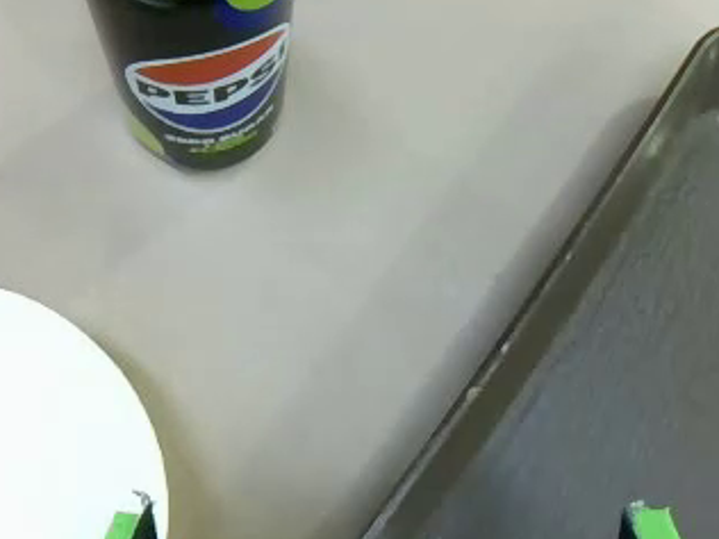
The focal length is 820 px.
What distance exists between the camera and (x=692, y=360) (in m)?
0.258

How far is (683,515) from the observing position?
24.8 cm

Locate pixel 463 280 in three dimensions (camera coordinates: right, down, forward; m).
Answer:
(0.032, 0.003, 0.257)

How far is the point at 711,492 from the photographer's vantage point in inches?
9.83

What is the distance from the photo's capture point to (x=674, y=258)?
0.265 m

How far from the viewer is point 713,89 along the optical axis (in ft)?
0.898

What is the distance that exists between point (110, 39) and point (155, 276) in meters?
0.089

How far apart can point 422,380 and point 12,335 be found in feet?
0.396

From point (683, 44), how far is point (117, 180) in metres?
0.206

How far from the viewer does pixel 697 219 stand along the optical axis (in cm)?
27.0

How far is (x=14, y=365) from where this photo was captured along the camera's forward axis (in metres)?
0.192

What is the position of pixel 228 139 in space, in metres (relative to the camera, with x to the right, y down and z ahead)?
(-0.037, -0.037, 0.230)

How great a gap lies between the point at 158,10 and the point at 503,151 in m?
0.142

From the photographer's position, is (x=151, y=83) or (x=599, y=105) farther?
(x=599, y=105)

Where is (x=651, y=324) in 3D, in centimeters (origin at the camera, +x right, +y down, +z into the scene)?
(9.6, 1.8, 25.9)

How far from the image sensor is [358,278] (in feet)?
0.833

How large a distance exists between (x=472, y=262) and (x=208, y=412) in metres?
0.094

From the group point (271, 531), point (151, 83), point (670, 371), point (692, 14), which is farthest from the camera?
point (692, 14)

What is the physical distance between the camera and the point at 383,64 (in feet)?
0.882

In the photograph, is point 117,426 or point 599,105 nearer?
point 117,426

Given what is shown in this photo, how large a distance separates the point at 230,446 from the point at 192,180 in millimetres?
83

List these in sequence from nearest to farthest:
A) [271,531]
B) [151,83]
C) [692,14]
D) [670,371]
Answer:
1. [151,83]
2. [271,531]
3. [670,371]
4. [692,14]
